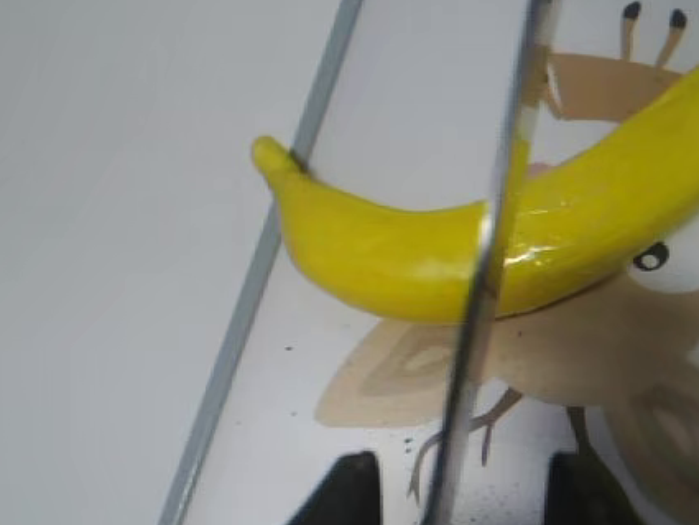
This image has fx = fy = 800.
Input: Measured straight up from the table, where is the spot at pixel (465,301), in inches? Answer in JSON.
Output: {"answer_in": 1.3}
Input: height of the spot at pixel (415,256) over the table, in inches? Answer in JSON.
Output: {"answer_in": 1.5}
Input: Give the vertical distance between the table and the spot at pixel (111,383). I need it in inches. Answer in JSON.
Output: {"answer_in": 0.0}
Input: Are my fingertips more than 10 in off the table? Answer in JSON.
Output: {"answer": false}
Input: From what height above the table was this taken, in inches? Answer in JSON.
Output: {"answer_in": 10.1}
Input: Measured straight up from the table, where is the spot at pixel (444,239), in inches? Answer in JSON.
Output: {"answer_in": 1.5}
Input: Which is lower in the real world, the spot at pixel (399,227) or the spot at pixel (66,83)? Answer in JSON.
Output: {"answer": "spot at pixel (66,83)"}
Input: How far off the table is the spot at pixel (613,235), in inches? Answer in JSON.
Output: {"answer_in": 1.4}
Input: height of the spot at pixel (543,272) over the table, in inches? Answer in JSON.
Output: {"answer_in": 1.4}
